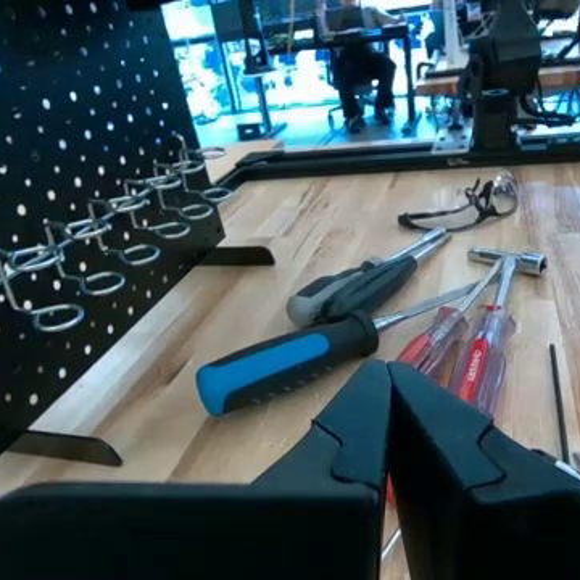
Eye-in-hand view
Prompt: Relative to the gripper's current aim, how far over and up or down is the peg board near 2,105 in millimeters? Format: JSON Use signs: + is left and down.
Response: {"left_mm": 204, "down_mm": -57}

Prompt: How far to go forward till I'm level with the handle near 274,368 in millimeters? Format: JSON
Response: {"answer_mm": 199}

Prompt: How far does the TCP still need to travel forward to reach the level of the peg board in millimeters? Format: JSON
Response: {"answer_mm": 220}

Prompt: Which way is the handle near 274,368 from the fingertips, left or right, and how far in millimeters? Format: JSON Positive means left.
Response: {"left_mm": 51}

